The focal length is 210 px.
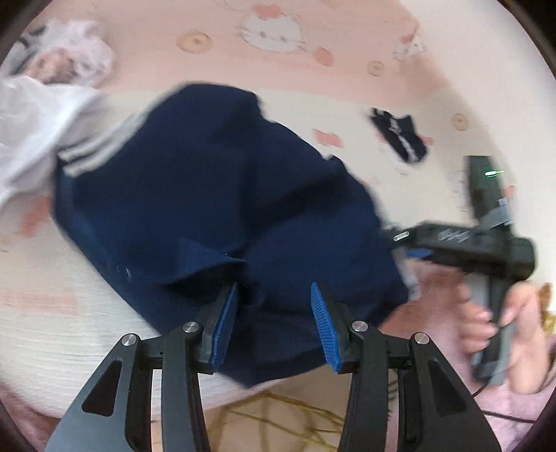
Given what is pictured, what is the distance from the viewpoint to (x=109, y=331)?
0.127 meters

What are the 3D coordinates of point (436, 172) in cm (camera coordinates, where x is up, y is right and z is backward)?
(16.3, 44.0, -44.7)

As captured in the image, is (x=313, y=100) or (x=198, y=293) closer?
(x=198, y=293)

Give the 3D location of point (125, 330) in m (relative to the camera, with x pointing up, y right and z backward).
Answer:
(-0.082, -0.126, -0.135)

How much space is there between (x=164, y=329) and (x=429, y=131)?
29.48 inches

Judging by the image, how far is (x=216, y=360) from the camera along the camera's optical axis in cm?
6.5

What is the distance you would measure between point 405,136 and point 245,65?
40.3 cm

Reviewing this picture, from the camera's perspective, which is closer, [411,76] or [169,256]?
[169,256]

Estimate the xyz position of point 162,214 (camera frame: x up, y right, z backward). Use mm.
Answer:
(14, -84, -145)

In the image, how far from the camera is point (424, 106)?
1.530ft

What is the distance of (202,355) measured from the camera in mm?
64

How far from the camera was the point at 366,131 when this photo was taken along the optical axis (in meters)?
0.395

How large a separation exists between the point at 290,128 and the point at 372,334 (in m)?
0.309

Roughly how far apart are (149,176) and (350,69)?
1.853 ft

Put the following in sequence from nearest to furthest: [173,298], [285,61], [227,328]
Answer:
[227,328]
[173,298]
[285,61]

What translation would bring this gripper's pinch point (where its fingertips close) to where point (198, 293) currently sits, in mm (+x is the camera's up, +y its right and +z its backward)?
(-6, -51, -3)

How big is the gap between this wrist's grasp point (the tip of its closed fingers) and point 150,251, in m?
0.091

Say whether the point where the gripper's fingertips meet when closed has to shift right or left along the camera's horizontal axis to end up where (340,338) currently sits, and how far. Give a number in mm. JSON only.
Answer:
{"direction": "right", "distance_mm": 25}

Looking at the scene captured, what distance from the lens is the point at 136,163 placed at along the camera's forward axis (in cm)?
14.7

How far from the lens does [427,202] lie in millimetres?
379

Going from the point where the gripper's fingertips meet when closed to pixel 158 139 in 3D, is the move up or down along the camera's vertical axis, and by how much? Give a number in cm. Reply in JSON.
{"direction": "up", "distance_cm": 11.3}

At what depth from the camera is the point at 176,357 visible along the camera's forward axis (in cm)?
5.7

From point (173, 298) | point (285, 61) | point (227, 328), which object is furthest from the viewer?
point (285, 61)

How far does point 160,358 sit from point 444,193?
2.072 feet

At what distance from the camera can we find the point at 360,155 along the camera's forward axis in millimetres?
347

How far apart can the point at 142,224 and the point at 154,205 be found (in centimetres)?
1.8
